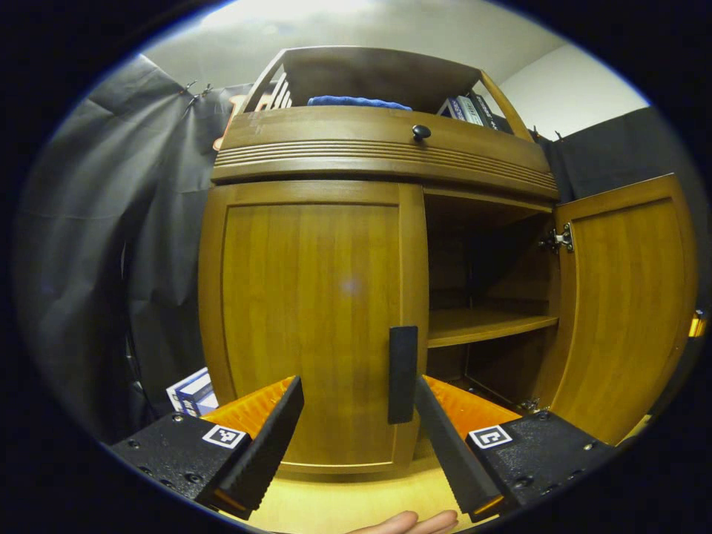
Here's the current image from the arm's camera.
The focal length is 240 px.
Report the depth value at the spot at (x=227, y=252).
0.239m

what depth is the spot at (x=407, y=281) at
0.256m

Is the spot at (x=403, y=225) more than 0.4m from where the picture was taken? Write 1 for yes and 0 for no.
0

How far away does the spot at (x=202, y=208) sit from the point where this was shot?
0.575m

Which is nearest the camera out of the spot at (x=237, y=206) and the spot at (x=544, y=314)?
The spot at (x=237, y=206)

